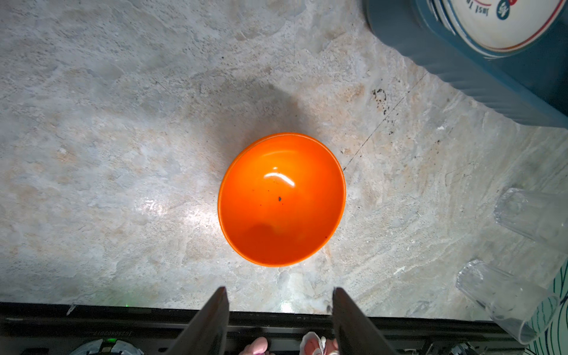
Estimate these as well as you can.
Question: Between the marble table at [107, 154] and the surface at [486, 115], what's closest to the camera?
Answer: The marble table at [107, 154]

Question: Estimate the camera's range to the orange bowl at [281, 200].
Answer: 0.220 m

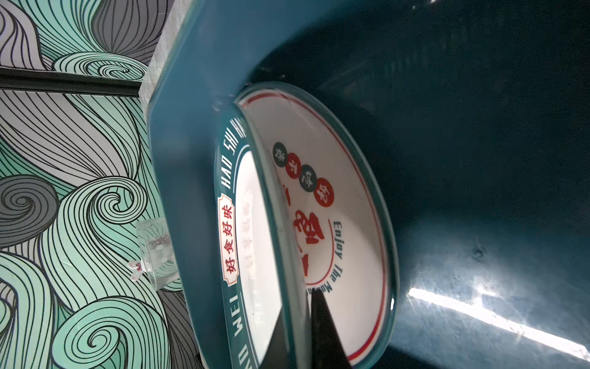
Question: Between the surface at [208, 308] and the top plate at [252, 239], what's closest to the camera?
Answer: The top plate at [252, 239]

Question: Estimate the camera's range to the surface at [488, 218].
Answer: 0.087 m

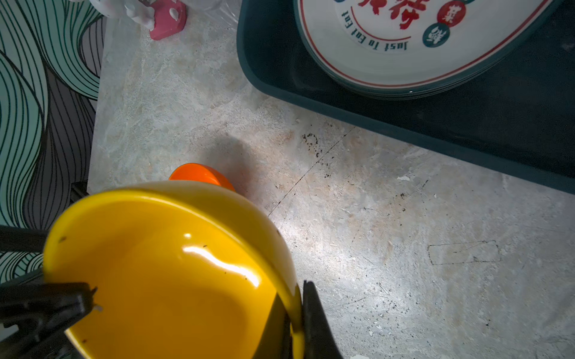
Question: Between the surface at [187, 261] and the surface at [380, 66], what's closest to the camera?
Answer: The surface at [187, 261]

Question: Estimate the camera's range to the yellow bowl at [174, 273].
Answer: 0.119 m

